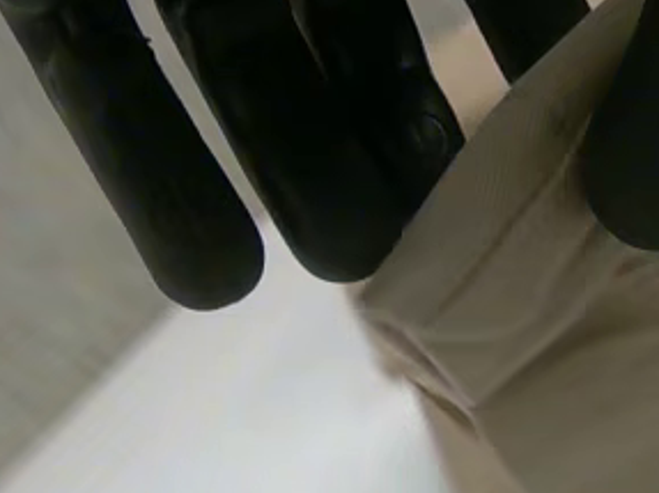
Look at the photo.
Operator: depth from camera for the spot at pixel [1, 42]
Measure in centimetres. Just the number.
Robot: 61.8
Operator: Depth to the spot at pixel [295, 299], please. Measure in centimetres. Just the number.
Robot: 53.3
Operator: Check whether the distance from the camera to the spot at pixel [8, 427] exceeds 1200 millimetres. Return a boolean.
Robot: False
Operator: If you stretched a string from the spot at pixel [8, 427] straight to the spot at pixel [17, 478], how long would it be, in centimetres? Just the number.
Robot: 3.9
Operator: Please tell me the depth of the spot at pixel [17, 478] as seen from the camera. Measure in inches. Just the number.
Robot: 25.6
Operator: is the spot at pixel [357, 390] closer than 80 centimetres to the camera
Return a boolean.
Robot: True
